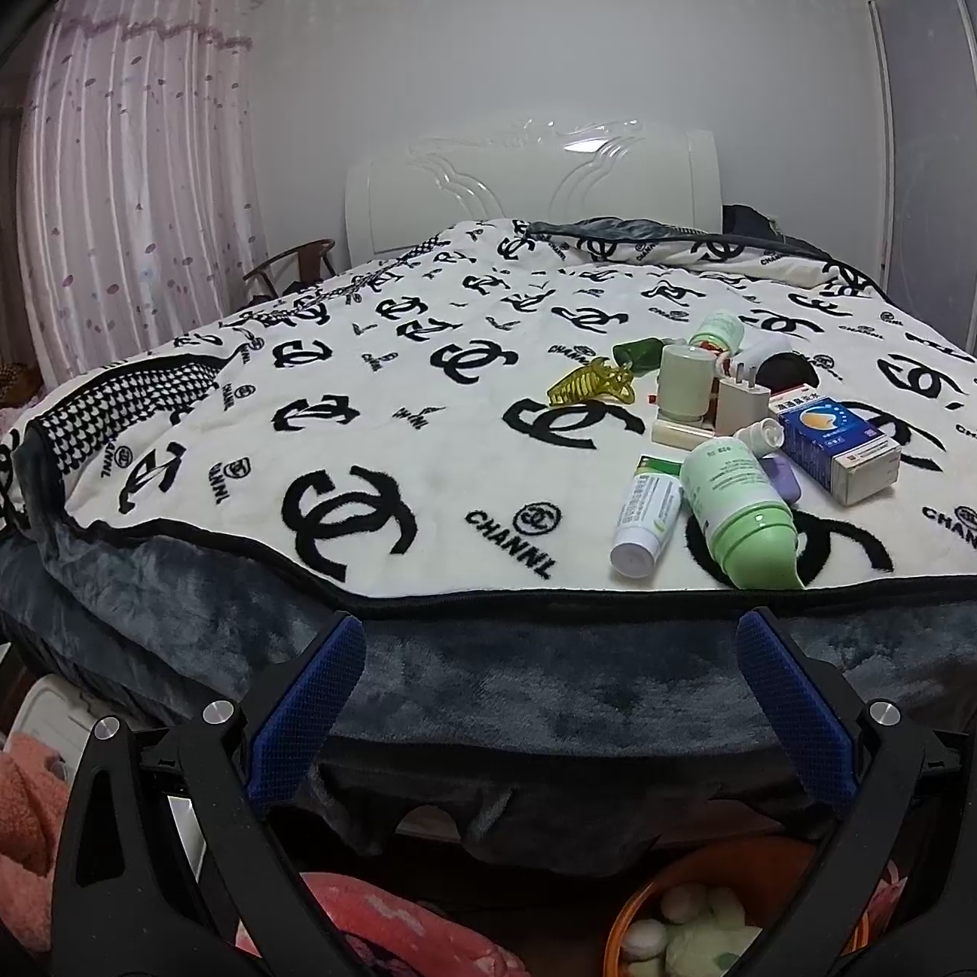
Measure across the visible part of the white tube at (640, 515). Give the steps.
Physical size ≈ 2.9 cm
Opposite edges: (622, 509), (673, 528)
Size in the image = √((673 - 622)² + (528 - 509)²) = 54 px
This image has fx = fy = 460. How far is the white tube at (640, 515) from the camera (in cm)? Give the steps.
Depth = focal length · physical size / size in the image = 460 · 2.9 / 54 = 24.7 cm
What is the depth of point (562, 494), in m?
0.279
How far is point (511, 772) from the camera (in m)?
0.197
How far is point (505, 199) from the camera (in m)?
1.803
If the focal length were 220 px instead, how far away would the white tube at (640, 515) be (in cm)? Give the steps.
Depth = focal length · physical size / size in the image = 220 · 2.9 / 54 = 11.8 cm
